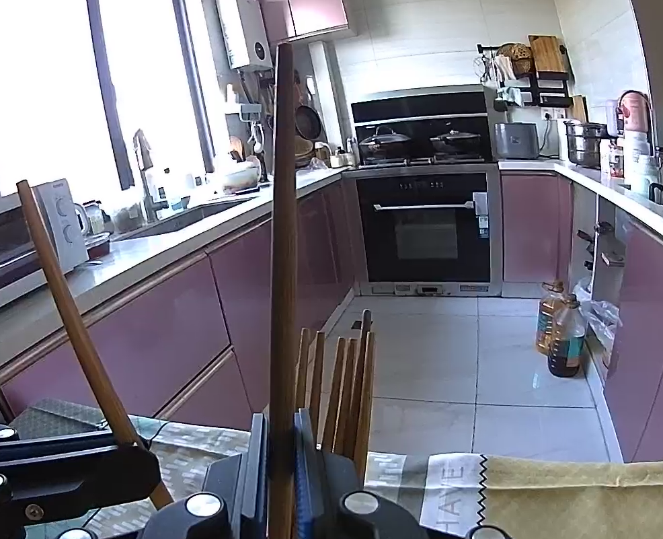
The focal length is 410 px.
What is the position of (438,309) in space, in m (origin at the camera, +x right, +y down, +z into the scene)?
(0.595, 0.211, 2.228)

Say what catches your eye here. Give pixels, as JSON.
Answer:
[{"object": "yellow cloth", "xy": [643, 532]}, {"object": "light chopstick", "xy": [72, 315]}]

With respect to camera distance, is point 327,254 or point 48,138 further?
point 327,254

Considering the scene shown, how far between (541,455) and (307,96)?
252.4 centimetres

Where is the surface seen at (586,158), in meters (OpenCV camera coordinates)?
(1.206, -0.555, 1.635)

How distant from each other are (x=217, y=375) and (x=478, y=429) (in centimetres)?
91.2

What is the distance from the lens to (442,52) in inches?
93.03

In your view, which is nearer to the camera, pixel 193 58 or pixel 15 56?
pixel 15 56

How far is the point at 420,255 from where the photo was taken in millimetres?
2346

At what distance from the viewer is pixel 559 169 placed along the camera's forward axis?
1.797 meters

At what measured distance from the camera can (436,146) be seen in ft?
7.370

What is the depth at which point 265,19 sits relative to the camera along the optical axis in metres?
2.364

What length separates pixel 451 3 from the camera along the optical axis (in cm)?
222.4

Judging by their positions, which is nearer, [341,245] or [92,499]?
[92,499]

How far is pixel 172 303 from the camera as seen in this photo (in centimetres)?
98.7

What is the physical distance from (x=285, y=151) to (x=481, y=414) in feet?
4.972

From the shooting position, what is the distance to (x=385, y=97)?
8.087 feet

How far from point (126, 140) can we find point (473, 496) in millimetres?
1898
